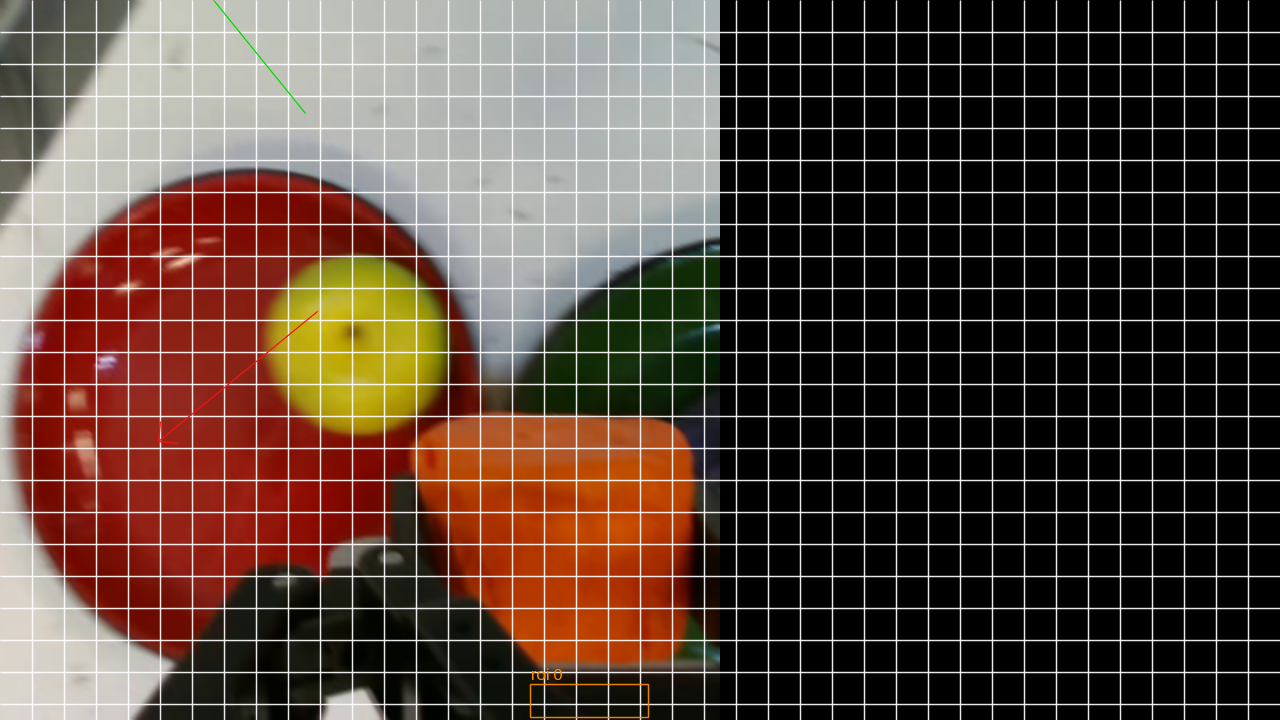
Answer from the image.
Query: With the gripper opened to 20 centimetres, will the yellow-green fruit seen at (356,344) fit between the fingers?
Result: Yes.
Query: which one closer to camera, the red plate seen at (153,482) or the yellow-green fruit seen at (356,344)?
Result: yellow-green fruit
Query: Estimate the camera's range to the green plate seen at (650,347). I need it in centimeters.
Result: 42.4
